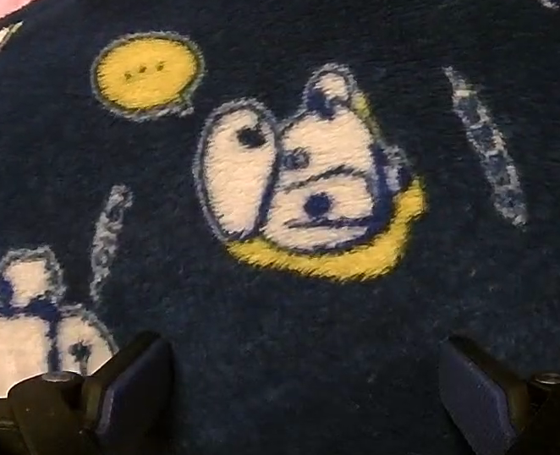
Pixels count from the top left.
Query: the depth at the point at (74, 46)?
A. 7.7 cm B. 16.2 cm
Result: B
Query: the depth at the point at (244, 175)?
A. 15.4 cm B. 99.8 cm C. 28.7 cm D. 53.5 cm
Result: A
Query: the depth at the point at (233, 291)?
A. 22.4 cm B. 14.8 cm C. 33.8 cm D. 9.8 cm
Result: B
